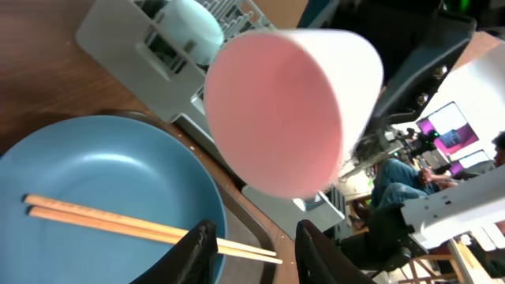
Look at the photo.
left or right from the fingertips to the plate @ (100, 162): left
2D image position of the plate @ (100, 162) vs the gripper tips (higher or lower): higher
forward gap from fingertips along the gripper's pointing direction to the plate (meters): 0.156
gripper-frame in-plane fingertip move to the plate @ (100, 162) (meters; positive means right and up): [-0.159, -0.062]
